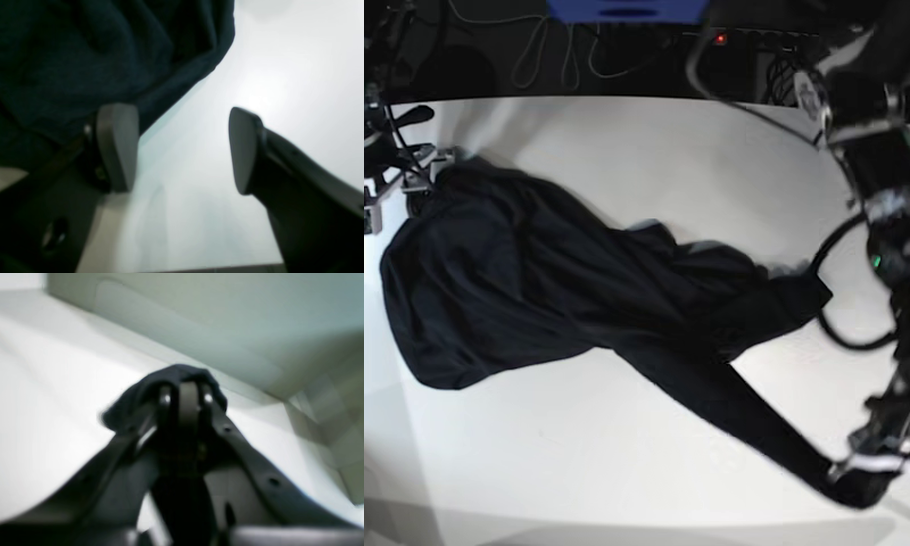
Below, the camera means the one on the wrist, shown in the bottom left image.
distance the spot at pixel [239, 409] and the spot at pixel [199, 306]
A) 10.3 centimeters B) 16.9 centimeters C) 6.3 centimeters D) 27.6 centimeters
D) 27.6 centimeters

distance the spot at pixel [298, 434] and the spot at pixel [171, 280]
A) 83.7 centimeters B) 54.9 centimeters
B) 54.9 centimeters

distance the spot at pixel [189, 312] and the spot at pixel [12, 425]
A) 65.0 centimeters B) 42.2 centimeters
B) 42.2 centimeters

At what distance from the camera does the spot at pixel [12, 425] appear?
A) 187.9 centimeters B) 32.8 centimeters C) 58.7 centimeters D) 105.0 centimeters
B) 32.8 centimeters

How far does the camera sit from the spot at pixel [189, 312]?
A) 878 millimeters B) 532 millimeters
B) 532 millimeters

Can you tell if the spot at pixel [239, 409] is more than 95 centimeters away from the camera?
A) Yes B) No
B) No

